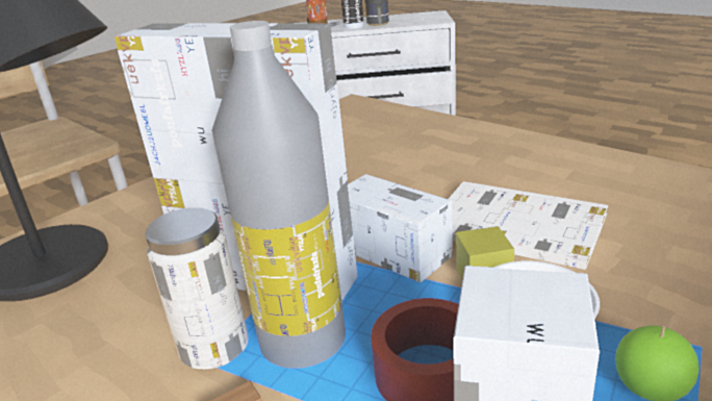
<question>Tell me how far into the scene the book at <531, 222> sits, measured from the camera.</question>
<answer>731 millimetres.</answer>
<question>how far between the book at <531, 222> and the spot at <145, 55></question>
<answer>roughly 482 millimetres</answer>
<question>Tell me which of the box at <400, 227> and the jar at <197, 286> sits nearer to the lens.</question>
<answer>The jar is the nearer one.</answer>
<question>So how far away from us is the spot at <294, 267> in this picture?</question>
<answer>Estimated at 507 millimetres.</answer>
